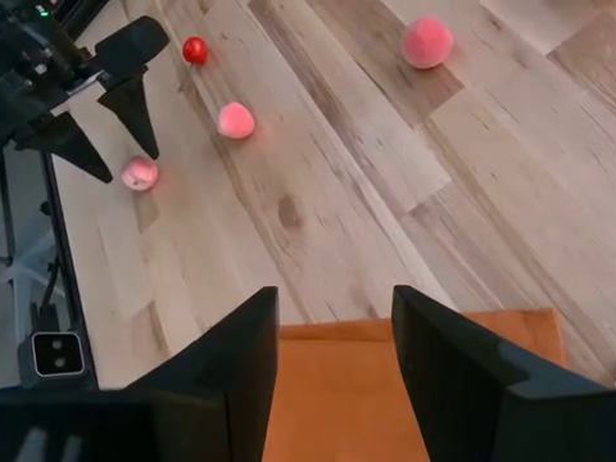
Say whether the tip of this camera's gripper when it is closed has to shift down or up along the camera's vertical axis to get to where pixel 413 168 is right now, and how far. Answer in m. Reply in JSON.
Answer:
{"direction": "up", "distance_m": 0.061}

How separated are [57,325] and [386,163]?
14.09 inches

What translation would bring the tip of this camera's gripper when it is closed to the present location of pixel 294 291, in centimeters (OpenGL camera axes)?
(-1.9, -2.6, -19.9)

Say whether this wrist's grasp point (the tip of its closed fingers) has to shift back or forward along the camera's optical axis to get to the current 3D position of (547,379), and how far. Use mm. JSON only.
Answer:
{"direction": "back", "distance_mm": 49}

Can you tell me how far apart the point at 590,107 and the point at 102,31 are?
0.567 metres

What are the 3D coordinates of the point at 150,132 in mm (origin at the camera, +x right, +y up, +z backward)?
(-142, 89, -376)

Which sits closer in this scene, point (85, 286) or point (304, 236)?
point (304, 236)

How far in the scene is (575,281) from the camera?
224 mm

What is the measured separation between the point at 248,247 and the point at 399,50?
19.0 cm

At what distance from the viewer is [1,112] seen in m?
0.288

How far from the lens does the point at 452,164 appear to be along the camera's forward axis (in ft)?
0.896

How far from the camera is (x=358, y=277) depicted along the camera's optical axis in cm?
28.7

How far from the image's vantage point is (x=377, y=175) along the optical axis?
0.977ft

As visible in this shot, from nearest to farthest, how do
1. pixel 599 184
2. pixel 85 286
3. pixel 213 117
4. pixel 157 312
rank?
1. pixel 599 184
2. pixel 157 312
3. pixel 213 117
4. pixel 85 286

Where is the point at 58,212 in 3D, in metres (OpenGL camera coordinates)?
(-0.299, 0.022, -0.495)

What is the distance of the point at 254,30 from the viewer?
1.306 feet

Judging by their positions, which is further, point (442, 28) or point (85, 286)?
point (85, 286)

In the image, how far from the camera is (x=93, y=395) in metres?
0.035

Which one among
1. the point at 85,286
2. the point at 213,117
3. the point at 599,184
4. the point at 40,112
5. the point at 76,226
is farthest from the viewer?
the point at 76,226

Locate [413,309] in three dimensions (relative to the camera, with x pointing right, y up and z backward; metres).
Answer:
(0.022, -0.017, -0.089)

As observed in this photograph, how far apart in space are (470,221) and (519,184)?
0.035m

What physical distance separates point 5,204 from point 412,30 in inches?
108.39

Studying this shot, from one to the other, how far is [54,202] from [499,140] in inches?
19.42

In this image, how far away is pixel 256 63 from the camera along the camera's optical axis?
1.268 ft

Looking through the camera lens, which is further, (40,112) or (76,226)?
(76,226)

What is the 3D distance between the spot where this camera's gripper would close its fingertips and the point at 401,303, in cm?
1.7

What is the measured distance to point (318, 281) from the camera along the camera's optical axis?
11.85 inches
